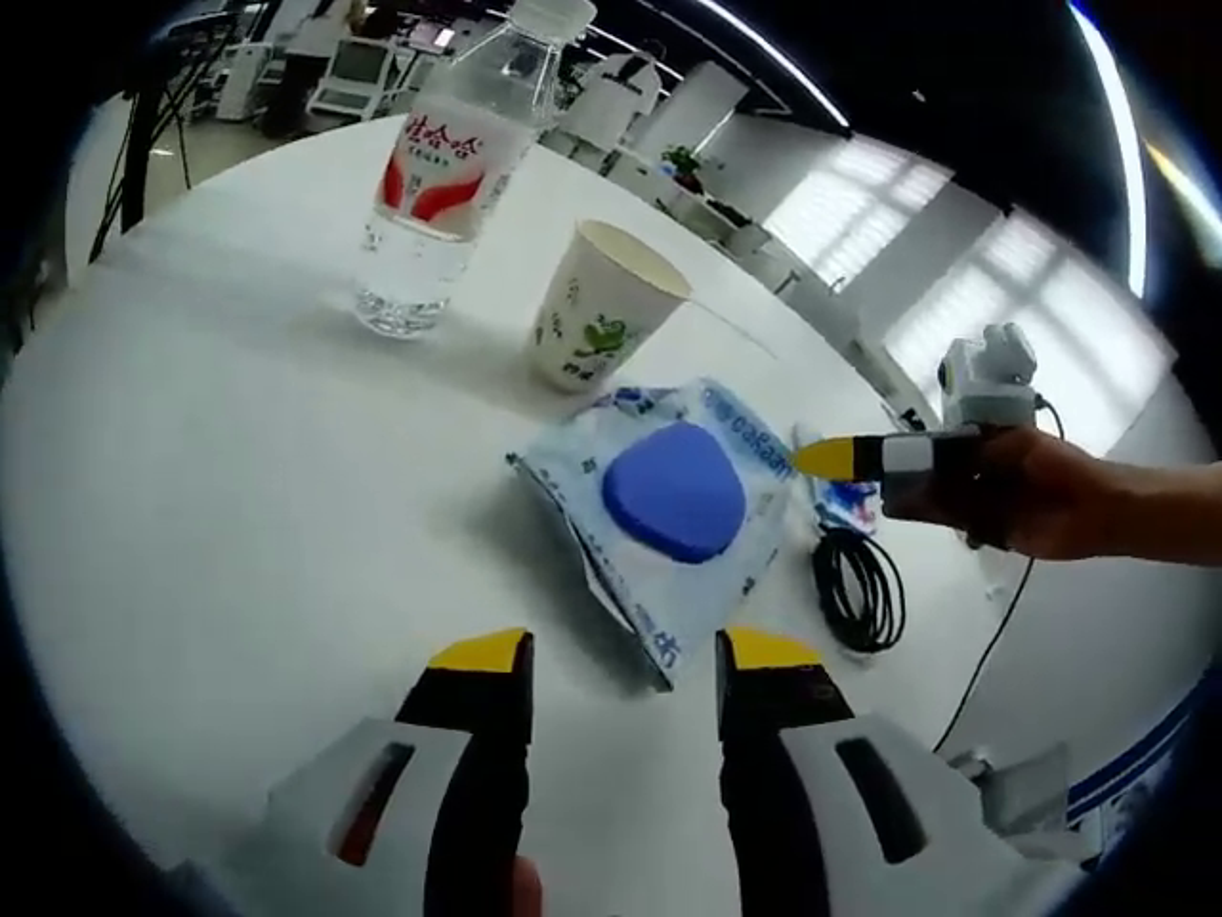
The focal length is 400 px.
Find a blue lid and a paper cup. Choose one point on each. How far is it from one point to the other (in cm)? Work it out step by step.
Blue lid: pixel (673, 488), depth: about 21.1 cm
Paper cup: pixel (613, 291), depth: about 17.4 cm
Gap in the image plane: about 9.7 cm
Depth gap = 21.1 - 17.4 = 3.7 cm
Straight-line distance = sqrt(gap in the image plane^2 + depth gap^2) = sqrt(9.7^2 + 3.7^2) = 10.4 cm
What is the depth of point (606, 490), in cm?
18.5
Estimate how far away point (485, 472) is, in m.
0.16
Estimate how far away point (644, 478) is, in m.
0.20
